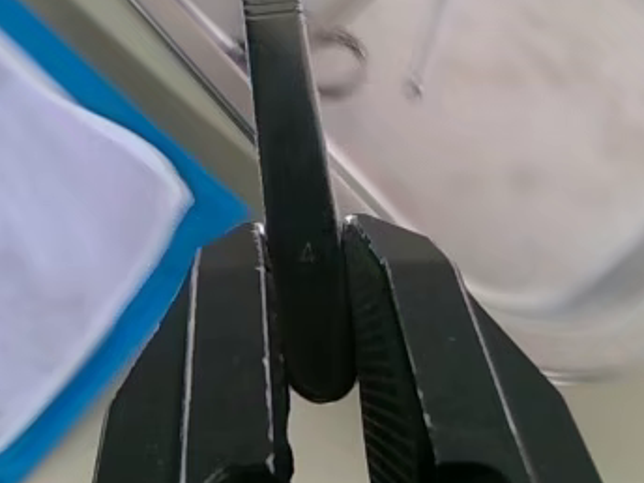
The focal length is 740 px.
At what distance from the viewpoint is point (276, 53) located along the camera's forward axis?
0.104 meters

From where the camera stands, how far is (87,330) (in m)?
0.168

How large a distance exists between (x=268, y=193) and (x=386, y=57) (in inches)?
6.18

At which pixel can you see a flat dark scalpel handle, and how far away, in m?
[279, 109], 0.101 m

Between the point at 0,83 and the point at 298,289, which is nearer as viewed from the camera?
the point at 298,289

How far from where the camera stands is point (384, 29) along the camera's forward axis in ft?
0.804

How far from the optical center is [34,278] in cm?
17.8

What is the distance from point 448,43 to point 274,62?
15.5 cm

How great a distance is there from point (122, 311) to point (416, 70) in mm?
129

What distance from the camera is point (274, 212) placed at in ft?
0.308

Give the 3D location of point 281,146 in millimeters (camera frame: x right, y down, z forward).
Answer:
(-6, -13, 98)

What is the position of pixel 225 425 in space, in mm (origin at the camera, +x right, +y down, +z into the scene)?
(-8, 15, 61)

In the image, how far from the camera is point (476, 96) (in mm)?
238

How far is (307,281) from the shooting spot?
0.089m

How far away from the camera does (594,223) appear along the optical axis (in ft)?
0.725

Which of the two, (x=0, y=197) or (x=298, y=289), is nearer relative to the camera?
(x=298, y=289)

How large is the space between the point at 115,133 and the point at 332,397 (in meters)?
0.107

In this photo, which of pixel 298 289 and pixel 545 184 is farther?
pixel 545 184
